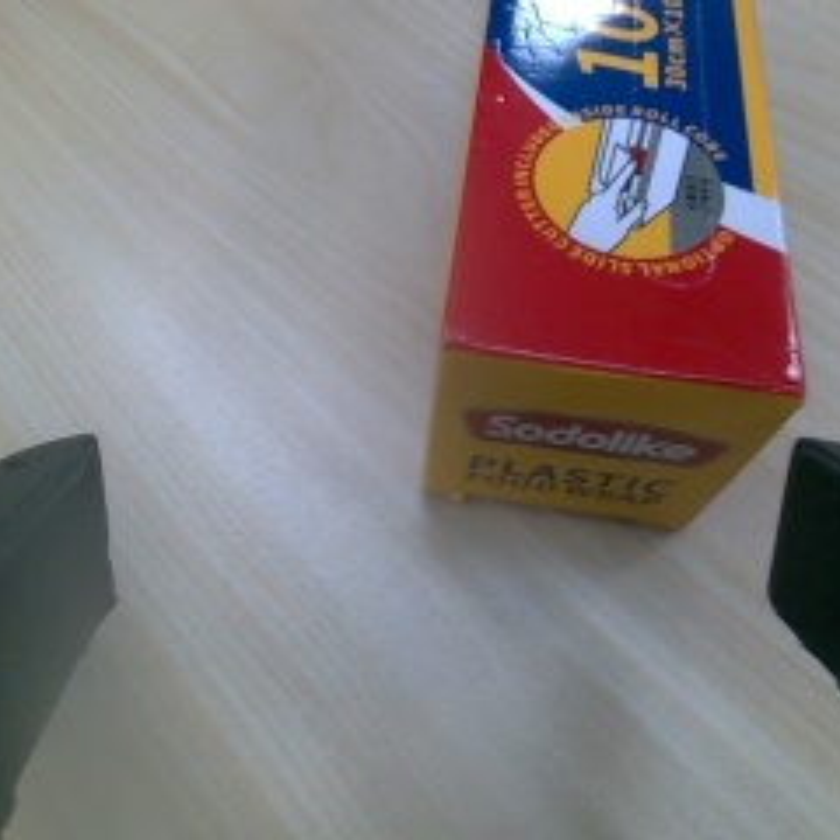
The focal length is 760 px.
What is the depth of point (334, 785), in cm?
12.8
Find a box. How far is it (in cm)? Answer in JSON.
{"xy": [621, 365], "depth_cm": 10.7}
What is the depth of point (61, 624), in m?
0.083
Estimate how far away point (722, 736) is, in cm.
13.2
